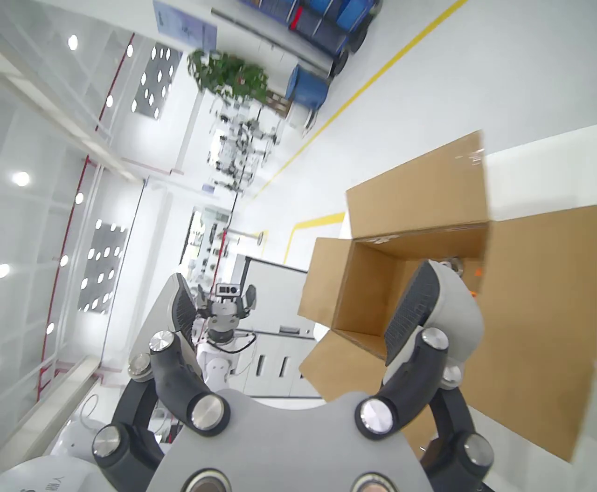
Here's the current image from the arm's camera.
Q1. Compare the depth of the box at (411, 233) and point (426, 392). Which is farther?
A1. The box at (411, 233)

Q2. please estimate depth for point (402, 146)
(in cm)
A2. Around 150.3 centimetres

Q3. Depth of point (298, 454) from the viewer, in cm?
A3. Around 5.1 centimetres

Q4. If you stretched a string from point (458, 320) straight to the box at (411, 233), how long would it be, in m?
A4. Around 0.348 metres

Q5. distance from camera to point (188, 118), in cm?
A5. Around 454.2 centimetres

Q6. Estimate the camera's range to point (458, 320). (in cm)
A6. Around 7.9 centimetres

